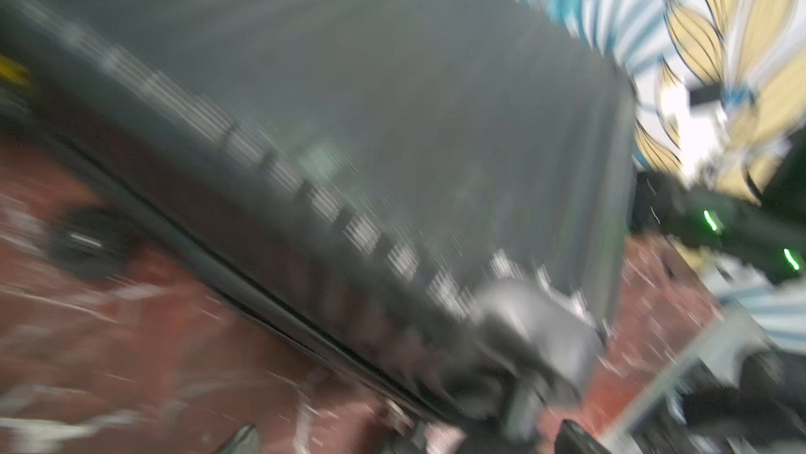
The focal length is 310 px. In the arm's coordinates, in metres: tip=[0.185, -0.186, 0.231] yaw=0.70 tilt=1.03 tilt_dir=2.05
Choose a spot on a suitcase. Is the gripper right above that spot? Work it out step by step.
Suitcase: at (370, 152)
Going straight down, the gripper lands at: (324, 442)
Gap right in the picture ≈ -0.019 m (measured in the arm's xy plane; from this camera angle, the point appears right of the landing spot)
Gap up in the picture ≈ 0.103 m
Picture right, in the arm's axes = (cos(yaw), sin(yaw)) = (cos(0.70), sin(0.70)) = (0.765, 0.644)
Picture up, in the arm's axes = (-sin(yaw), cos(yaw)) = (-0.644, 0.765)
Move = gap right × picture right + gap up × picture up = -0.019 × (0.765, 0.644) + 0.103 × (-0.644, 0.765) = (-0.081, 0.067) m
New position = tip + move = (0.185, -0.186) + (-0.081, 0.067) = (0.104, -0.119) m
Length of the move = √((-0.081)² + 0.067²) = 0.105 m
Lined up (within 0.02 m)? 0.105 ≥ 0.02, so no
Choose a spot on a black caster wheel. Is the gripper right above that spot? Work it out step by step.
Black caster wheel: at (94, 241)
Going straight down, the gripper lands at: (324, 442)
Gap right in the picture ≈ -0.238 m
Gap up in the picture ≈ 0.158 m
Picture right, in the arm's axes = (cos(yaw), sin(yaw)) = (cos(0.70), sin(0.70)) = (0.765, 0.644)
Picture up, in the arm's axes = (-sin(yaw), cos(yaw)) = (-0.644, 0.765)
Move = gap right × picture right + gap up × picture up = -0.238 × (0.765, 0.644) + 0.158 × (-0.644, 0.765) = (-0.284, -0.032) m
New position = tip + move = (0.185, -0.186) + (-0.284, -0.032) = (-0.099, -0.218) m
Length of the move = √((-0.284)² + (-0.032)²) = 0.286 m
Lined up (within 0.02 m)? 0.286 ≥ 0.02, so no
